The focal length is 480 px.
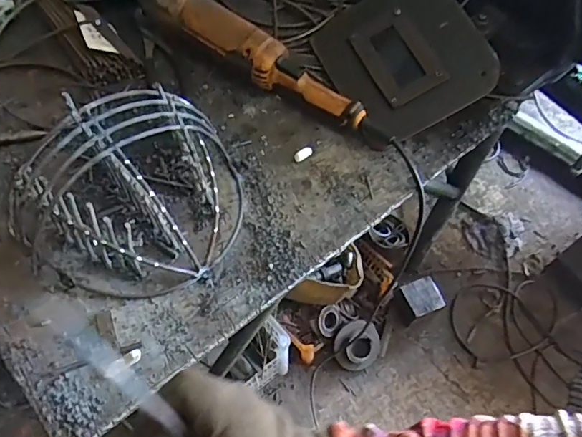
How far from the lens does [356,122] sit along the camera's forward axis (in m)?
0.61

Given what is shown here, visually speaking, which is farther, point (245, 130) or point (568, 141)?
point (568, 141)

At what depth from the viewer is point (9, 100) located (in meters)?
0.64

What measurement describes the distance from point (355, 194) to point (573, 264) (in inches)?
44.50

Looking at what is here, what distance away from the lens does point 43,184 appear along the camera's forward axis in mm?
475

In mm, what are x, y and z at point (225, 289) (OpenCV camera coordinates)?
(-70, 75, 509)

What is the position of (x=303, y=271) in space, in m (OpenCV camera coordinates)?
(0.013, 0.058, 0.523)

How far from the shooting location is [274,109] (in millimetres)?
656

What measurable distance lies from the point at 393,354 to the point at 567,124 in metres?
1.07

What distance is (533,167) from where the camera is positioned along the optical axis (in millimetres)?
1671

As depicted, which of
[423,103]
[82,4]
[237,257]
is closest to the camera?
[237,257]

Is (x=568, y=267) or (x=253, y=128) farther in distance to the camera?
(x=568, y=267)

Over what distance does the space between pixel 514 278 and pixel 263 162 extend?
1.16 meters

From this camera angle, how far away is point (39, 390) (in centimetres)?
44.2

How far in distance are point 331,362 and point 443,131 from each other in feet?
2.77

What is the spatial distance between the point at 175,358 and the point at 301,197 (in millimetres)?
236

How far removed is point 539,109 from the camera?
173.0 centimetres

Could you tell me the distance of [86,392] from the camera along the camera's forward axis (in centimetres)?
44.5

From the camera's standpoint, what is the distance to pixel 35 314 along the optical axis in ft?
1.59

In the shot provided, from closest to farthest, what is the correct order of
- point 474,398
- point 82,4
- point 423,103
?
point 423,103 → point 82,4 → point 474,398

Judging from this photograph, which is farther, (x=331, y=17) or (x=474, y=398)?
(x=474, y=398)

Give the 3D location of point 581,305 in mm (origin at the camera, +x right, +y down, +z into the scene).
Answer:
(881, 265, 1456)

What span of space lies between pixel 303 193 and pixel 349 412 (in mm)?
913
